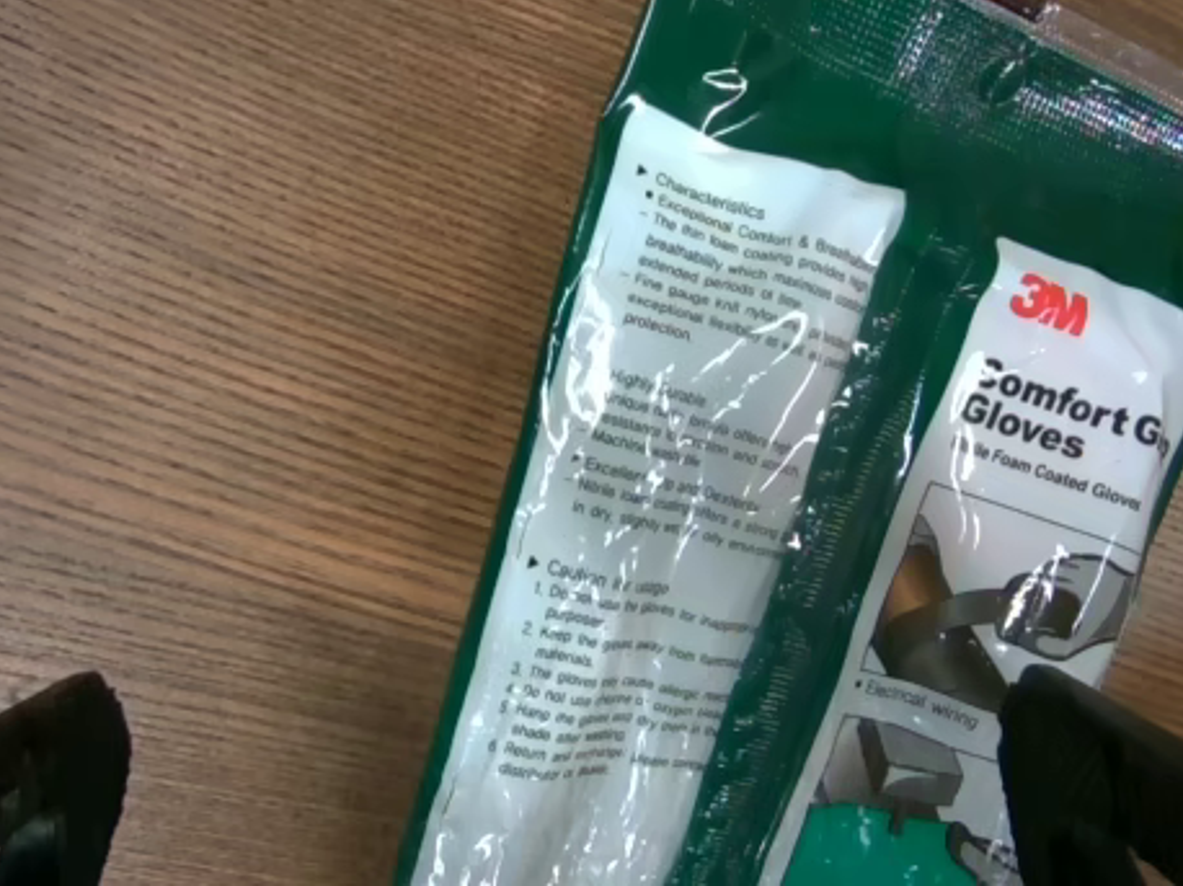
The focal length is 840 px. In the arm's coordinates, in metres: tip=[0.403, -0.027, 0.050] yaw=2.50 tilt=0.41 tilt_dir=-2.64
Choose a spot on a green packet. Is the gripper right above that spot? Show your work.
Green packet: at (910, 254)
Going straight down, the gripper lands at: (511, 598)
Error right in the picture ≈ 0.072 m
Error up in the picture ≈ 0.060 m
Picture right, in the arm's axes = (cos(yaw), sin(yaw)) = (cos(2.50), sin(2.50)) = (-0.801, 0.598)
Picture up, in the arm's axes = (-sin(yaw), cos(yaw)) = (-0.598, -0.801)
Move = error right * picture right + error up * picture up = 0.072 * (-0.801, 0.598) + 0.060 * (-0.598, -0.801) = (-0.094, -0.005) m
Goal = tip + move = (0.403, -0.027) + (-0.094, -0.005) = (0.309, -0.032) m
Length of the move = sqrt((-0.094)^2 + (-0.005)^2) = 0.094 m
Lined up (within 0.02 m)? 0.094 >= 0.02, so no
